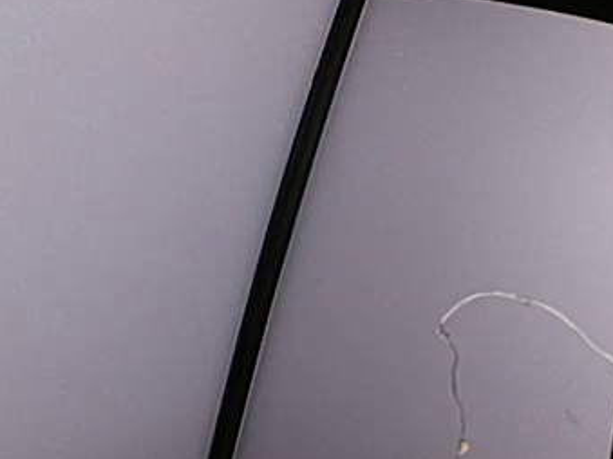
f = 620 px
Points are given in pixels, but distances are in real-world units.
The spot at (583, 262) and the spot at (422, 228) sit about 24cm from each other.
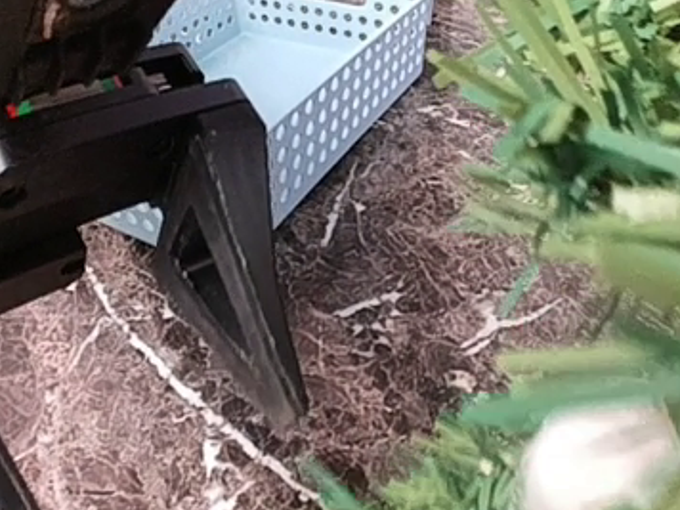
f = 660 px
The spot at (457, 12) and the spot at (279, 436) sit about 49cm from each other.
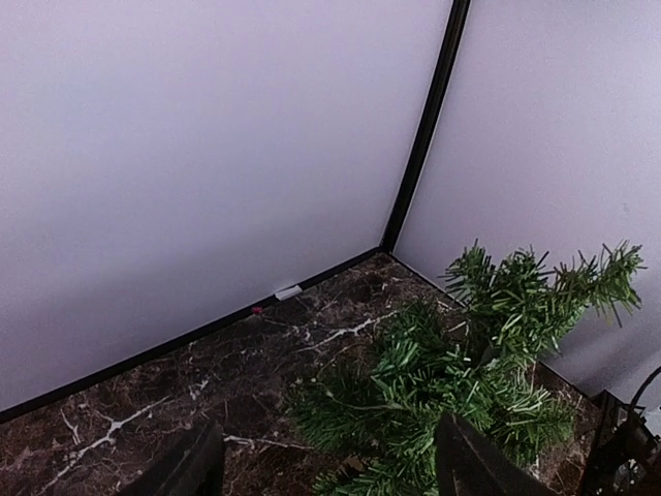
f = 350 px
The spot at (384, 136) and the spot at (347, 17) sit about 30cm from each other.
